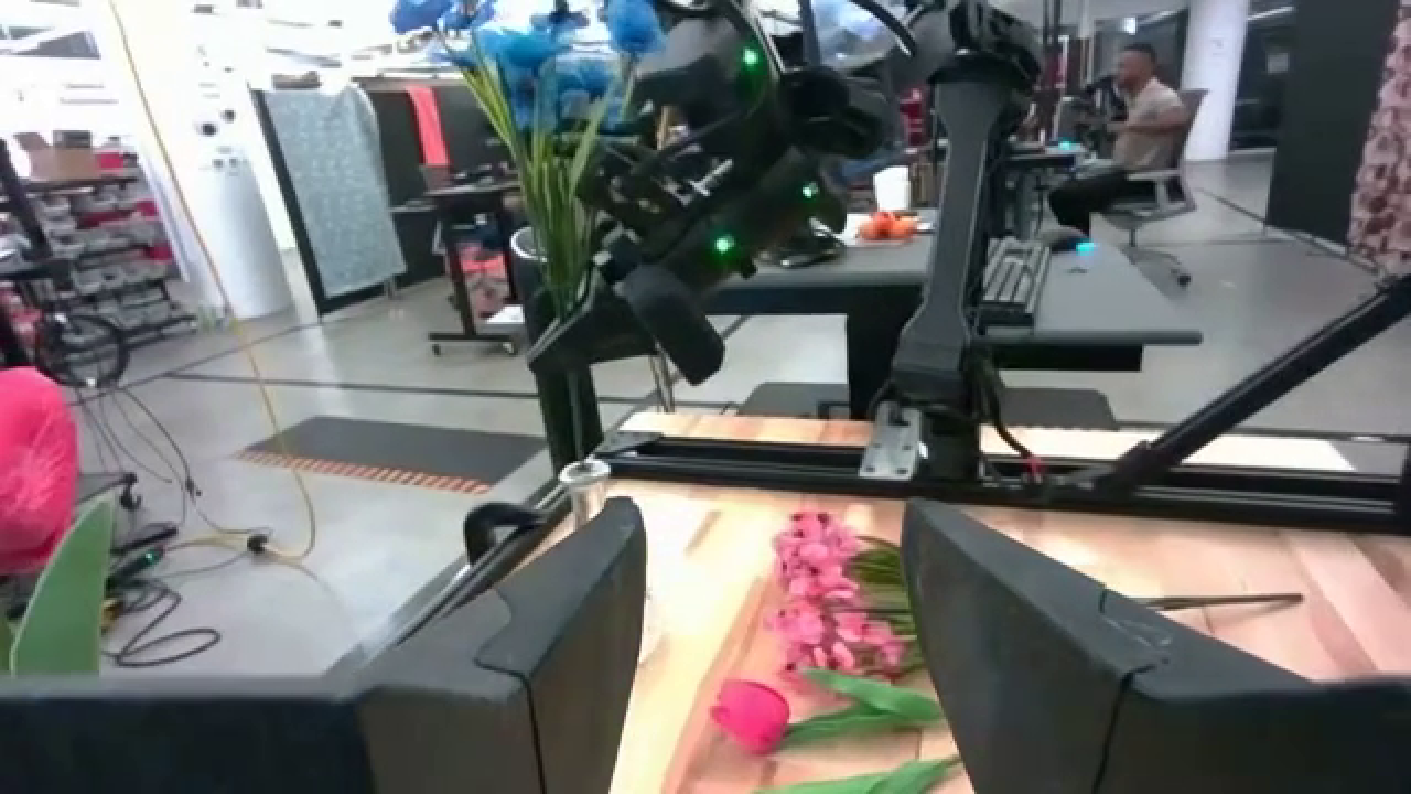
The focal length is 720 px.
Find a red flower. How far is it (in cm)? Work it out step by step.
Position in the image: (752, 706)
Edges: (718, 699), (783, 731)
Apparent span = √((783 - 718)² + (731 - 699)²) = 72 px
Actual span ≈ 4.2 cm
Depth = focal length · actual span / apparent span = 720 · 4.2 / 72 = 42.0 cm
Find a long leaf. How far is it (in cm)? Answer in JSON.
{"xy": [56, 649], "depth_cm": 15.7}
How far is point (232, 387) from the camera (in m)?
4.070
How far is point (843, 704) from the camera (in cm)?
44.9
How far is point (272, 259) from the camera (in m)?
5.067
